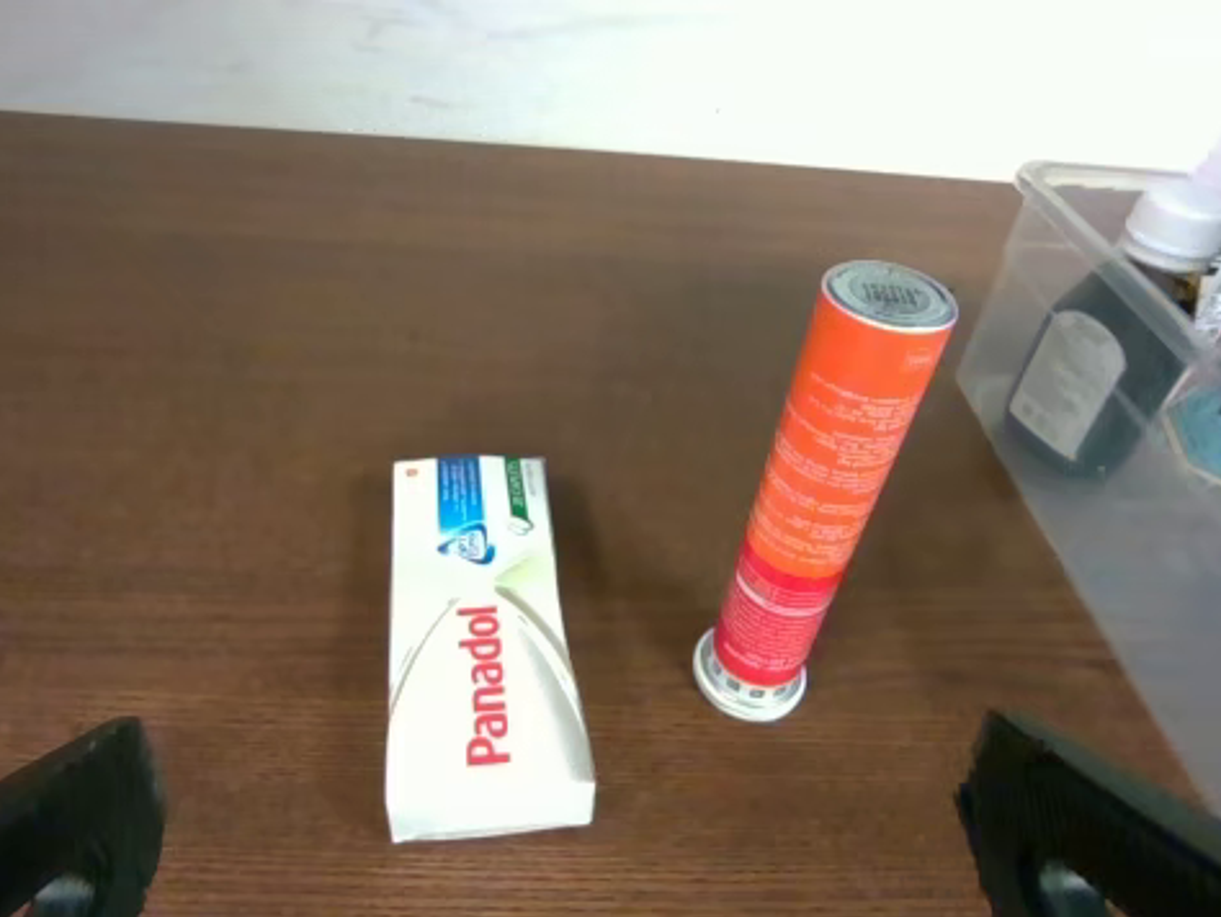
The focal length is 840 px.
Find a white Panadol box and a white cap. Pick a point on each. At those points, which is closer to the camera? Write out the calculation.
White Panadol box: at (485, 725), depth ≈ 21.1 cm
White cap: at (1183, 217), depth ≈ 32.3 cm
Compare the depths: 21.1 < 32.3
Answer: white Panadol box
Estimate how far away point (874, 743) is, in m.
0.248
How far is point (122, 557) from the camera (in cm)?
27.7
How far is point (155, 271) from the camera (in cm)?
41.0
